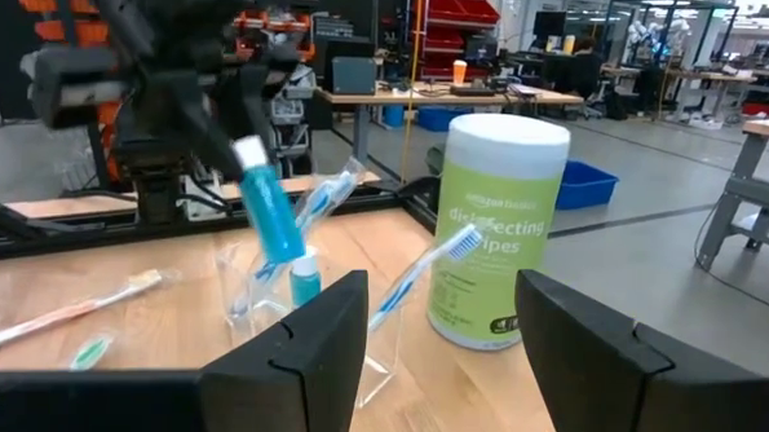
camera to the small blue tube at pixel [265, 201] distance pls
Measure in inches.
Estimated at 11.4 inches.
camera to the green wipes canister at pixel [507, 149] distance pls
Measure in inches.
Estimated at 12.9 inches.
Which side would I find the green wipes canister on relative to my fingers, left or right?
For the green wipes canister, it's right.
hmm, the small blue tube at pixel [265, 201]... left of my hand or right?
Left.
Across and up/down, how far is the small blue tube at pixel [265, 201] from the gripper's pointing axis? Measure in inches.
Move the gripper 4.2 inches to the left and 1.5 inches down.
